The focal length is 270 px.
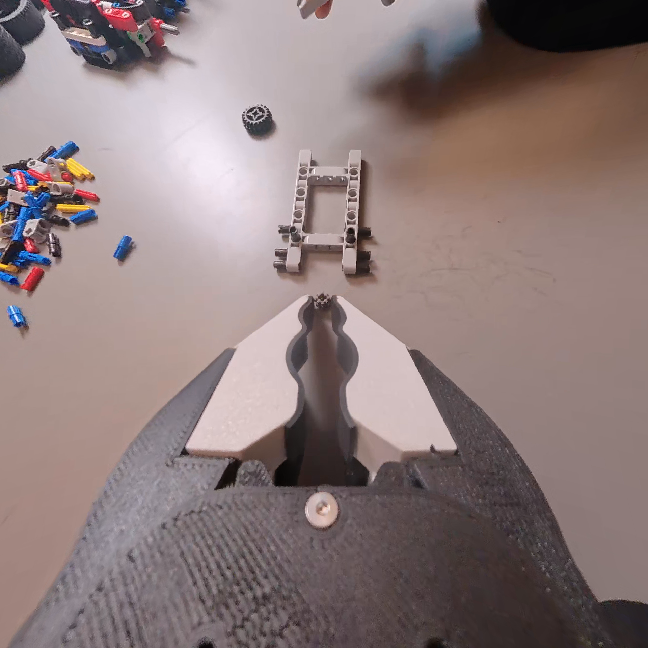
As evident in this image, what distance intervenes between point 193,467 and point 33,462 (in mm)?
154

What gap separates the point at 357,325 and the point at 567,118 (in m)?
0.214

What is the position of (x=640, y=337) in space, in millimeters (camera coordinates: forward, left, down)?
(140, -163, 7)

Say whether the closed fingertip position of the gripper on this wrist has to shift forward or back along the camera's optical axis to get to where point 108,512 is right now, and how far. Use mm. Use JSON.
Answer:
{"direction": "back", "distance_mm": 100}

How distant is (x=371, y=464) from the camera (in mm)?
72

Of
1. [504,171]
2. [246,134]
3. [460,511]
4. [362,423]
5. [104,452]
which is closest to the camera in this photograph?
[460,511]

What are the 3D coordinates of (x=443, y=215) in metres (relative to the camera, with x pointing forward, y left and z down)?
(0.168, -0.074, -0.067)

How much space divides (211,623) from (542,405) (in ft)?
0.515

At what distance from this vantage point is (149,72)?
22.0cm

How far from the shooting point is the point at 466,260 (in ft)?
0.519

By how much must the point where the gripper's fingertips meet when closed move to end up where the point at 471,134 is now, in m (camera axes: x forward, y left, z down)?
(0.030, -0.099, -0.112)

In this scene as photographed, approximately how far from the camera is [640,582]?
113 millimetres

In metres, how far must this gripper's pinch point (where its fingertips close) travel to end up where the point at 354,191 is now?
0.071

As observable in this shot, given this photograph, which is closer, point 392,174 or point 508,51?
point 392,174

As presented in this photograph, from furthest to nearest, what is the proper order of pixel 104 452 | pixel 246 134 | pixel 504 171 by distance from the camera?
1. pixel 246 134
2. pixel 504 171
3. pixel 104 452

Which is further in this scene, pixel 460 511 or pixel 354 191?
pixel 354 191

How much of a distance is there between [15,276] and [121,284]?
0.241ft

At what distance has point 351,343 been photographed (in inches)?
3.89

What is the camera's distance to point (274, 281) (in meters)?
0.163

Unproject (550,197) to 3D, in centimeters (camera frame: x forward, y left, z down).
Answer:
(16.6, -13.8, -7.7)

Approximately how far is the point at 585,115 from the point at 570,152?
34 millimetres

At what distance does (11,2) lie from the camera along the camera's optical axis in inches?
9.42

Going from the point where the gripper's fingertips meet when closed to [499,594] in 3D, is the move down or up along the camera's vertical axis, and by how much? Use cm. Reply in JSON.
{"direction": "down", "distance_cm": 5.5}

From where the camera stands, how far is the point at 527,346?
14.3 centimetres

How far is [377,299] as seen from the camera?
15.6cm

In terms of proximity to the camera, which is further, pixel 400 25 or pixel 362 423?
pixel 400 25

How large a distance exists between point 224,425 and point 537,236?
0.628 feet
